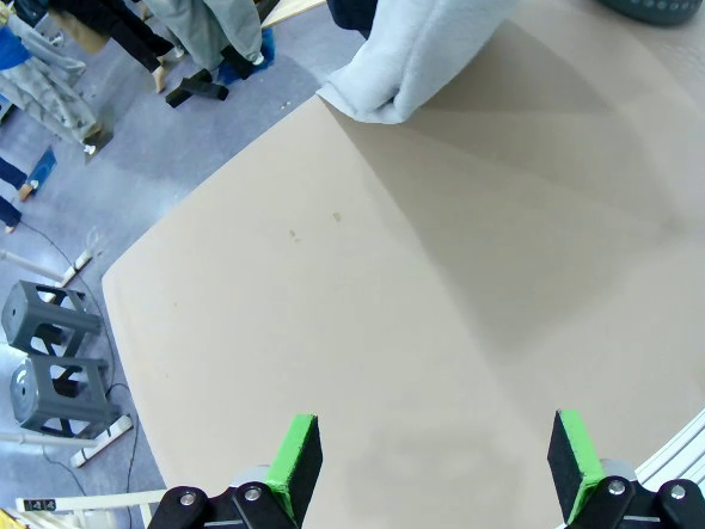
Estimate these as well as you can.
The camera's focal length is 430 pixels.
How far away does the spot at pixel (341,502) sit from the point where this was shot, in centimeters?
39.1 cm
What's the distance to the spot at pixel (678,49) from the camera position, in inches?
15.6 in
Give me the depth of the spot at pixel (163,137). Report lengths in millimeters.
1934 mm
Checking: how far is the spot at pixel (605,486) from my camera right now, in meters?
0.077 m
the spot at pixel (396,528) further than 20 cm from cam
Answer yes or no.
yes
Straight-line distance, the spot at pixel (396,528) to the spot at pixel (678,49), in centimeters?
66.1 cm
